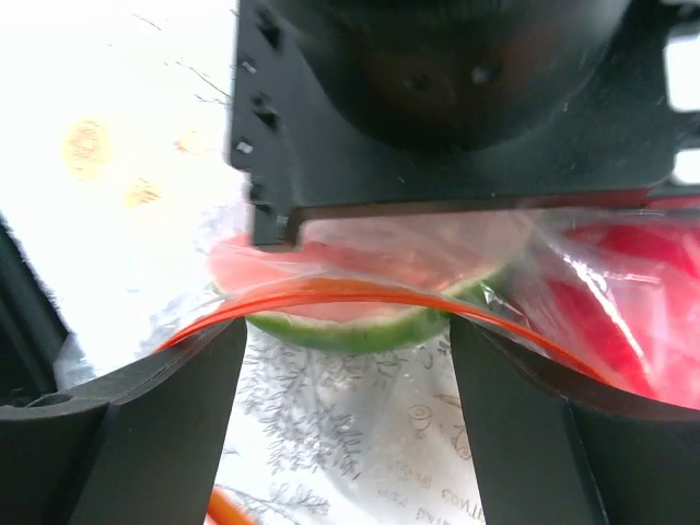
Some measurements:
Check if the spot at (207, 133) is closer to camera than the spot at (583, 260).
(1) No
(2) Yes
=> (1)
The spot at (626, 498) and the spot at (133, 327): which of them is farther from the lens?
(1) the spot at (133, 327)
(2) the spot at (626, 498)
=> (1)
The spot at (133, 327) to the spot at (466, 291), how far?
(1) 6.3 cm
(2) 9.7 cm
(3) 22.9 cm
(4) 14.9 cm
=> (4)
what is distance of the spot at (33, 26) to the camera
(1) 42.9 cm
(2) 21.4 cm
(3) 85.9 cm
(4) 10.7 cm
=> (2)
Figure out whether the spot at (236, 348) or the spot at (466, 291) is nearer the camera.
(1) the spot at (466, 291)
(2) the spot at (236, 348)
=> (2)
